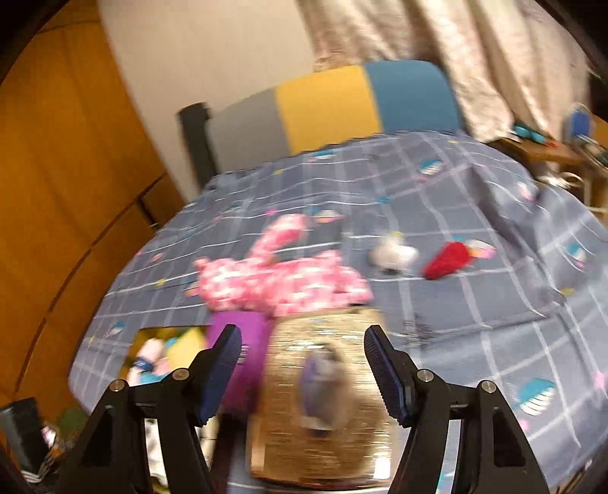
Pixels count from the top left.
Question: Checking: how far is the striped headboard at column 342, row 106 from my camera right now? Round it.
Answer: 76cm

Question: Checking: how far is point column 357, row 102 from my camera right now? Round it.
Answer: 74cm

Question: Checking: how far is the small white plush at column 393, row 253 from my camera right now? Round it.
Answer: 34cm

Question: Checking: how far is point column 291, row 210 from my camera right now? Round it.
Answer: 62cm

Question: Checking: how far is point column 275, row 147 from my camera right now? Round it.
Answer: 90cm

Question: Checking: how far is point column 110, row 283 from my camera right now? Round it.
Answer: 82cm

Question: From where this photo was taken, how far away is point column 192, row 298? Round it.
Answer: 48cm

